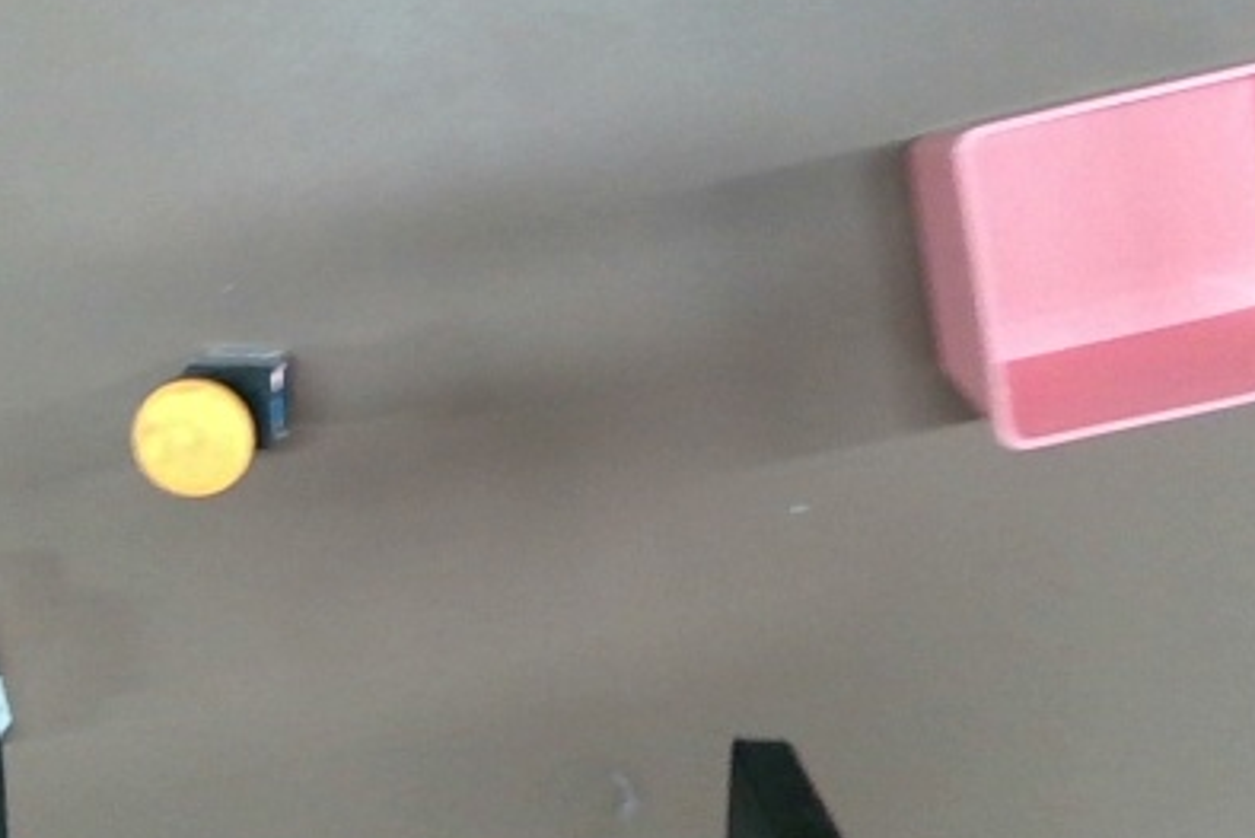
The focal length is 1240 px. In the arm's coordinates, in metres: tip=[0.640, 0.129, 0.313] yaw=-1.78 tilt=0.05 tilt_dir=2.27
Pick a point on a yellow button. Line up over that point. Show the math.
Yellow button: at (192, 428)
Where the gripper would land: (450, 350)
Error right in the picture ≈ -0.082 m
Error up in the picture ≈ -0.010 m
Picture right, in the arm's axes = (cos(yaw), sin(yaw)) = (cos(-1.78), sin(-1.78)) = (-0.208, -0.978)
Picture up, in the arm's axes = (-sin(yaw), cos(yaw)) = (0.978, -0.208)
Move = error right × picture right + error up × picture up = -0.082 × (-0.208, -0.978) + (-0.010) × (0.978, -0.208) = (0.007, 0.082) m
New position = tip + move = (0.640, 0.129) + (0.007, 0.082) = (0.647, 0.211) m
Distance to move = √(0.007² + 0.082²) = 0.082 m
Lined up before moving (within 0.02 m)? 0.082 ≥ 0.02, so no
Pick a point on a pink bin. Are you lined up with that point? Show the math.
Pink bin: at (1211, 240)
Where the gripper would land: (450, 350)
Error right in the picture ≈ 0.289 m
Error up in the picture ≈ 0.040 m
Picture right, in the arm's axes = (cos(yaw), sin(yaw)) = (cos(-1.78), sin(-1.78)) = (-0.208, -0.978)
Picture up, in the arm's axes = (-sin(yaw), cos(yaw)) = (0.978, -0.208)
Move = error right × picture right + error up × picture up = 0.289 × (-0.208, -0.978) + 0.040 × (0.978, -0.208) = (-0.021, -0.291) m
New position = tip + move = (0.640, 0.129) + (-0.021, -0.291) = (0.619, -0.162) m
Distance to move = √((-0.021)² + (-0.291)²) = 0.292 m
Lined up (within 0.02 m)? 0.292 ≥ 0.02, so no
